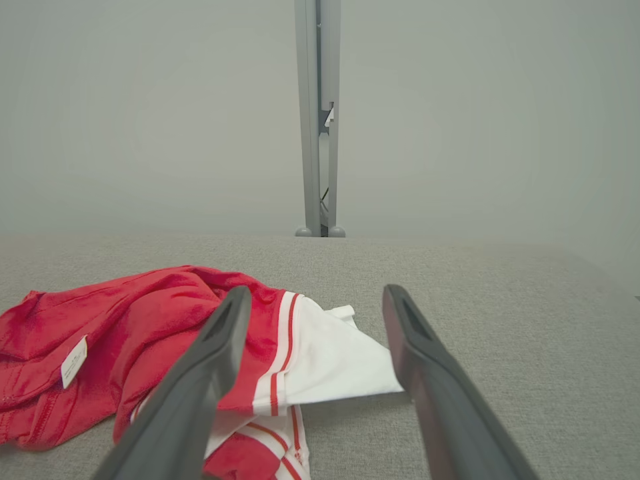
Is the surface at 630,183 in front of the surface at 31,361, as seen from the camera? Return a boolean. false
Using depth, how far is the surface at 161,122 from the surface at 199,87 in centimeters? Tell me briefly. Roughly 11.0 centimeters in a straight line.
hey which is further back, the surface at 104,443 or the surface at 161,122
Tell me briefly. The farther one is the surface at 161,122.
the camera and the surface at 145,211 less than 30 centimeters apart? Return a boolean. false
Is the surface at 199,87 more than 100 centimeters from where the picture was taken? Return a boolean. false
Report the depth value at the surface at 392,298. (in centimeters) Tell me briefly. Depth: 9.8 centimeters.
Let me check the distance from the surface at 31,361 to the surface at 630,183. (in centimeters) Tell me briefly. approx 97.8 centimeters
